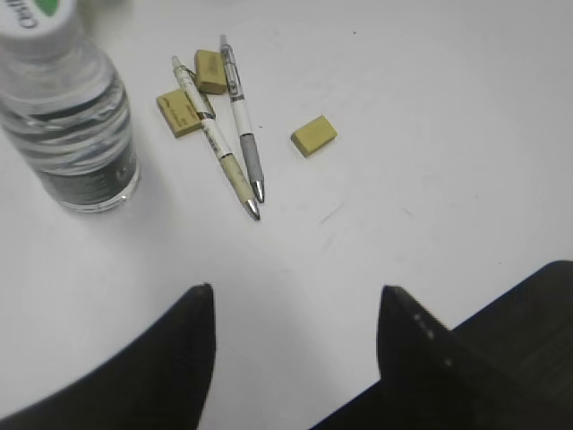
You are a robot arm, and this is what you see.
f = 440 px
the bottle distance from lens: 18.2 cm
L/R of the bottle w.r.t. gripper: left
closest to end effector among the white cap and the grey pen at (234, 81): the white cap
